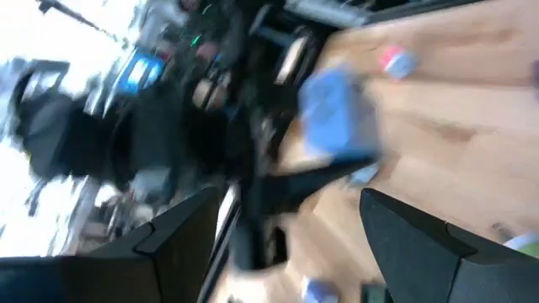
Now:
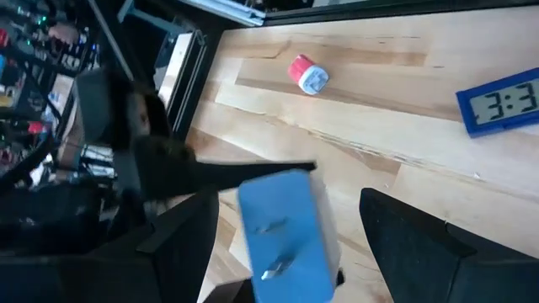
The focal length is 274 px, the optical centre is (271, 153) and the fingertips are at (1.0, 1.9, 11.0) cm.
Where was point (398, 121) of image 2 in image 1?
[477, 96]
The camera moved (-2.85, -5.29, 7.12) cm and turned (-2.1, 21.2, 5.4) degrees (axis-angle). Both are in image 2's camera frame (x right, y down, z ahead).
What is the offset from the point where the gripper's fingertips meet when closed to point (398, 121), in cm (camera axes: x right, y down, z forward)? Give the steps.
In image 1: (477, 96)
Lens distortion: small
Corrected for the turn = (477, 96) rotated by (2.1, -21.2, -5.4) degrees = (344, 84)
Parallax in x = 344 - 398 = -54 px
Pixels from centre = 344 - 271 = 73 px
Depth = (focal length * move right - pixels from centre * move ahead) / parallax = (274 * (-2.85) - 73 * 7.12) / (-54) = (-780.9 - 519.76) / (-54) = -1300.66 / (-54) = 24.1 cm
Right of the camera: about 11.3 cm
Down from the camera: about -2.9 cm
Offset = (right, down, depth) - fingertips = (11.3, -2.9, 24.1) - (1.0, 1.9, 11.0) = (10.3, -4.8, 13.1) cm
Between the fingers? no
